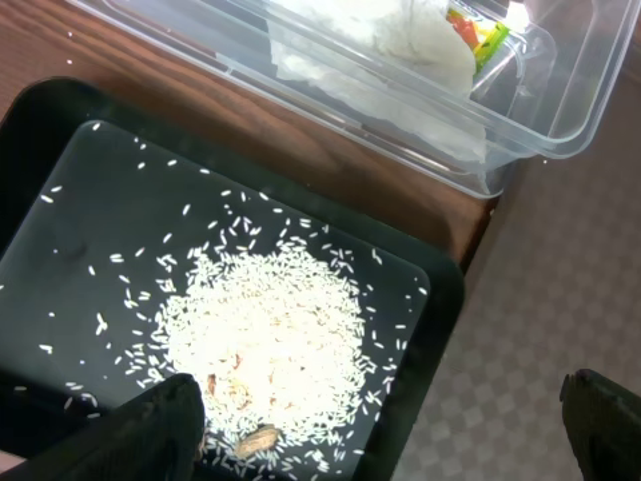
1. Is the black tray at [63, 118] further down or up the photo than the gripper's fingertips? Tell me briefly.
In the photo, the black tray at [63, 118] appears further up.
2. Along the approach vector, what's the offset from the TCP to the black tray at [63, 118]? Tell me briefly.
Roughly 7.5 inches.
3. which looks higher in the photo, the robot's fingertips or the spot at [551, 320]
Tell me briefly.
In the photo, the spot at [551, 320] appears higher than the robot's fingertips.
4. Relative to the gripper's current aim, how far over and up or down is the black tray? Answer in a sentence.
Move 7.4 inches to the left and 1.0 inches up to align with the black tray.
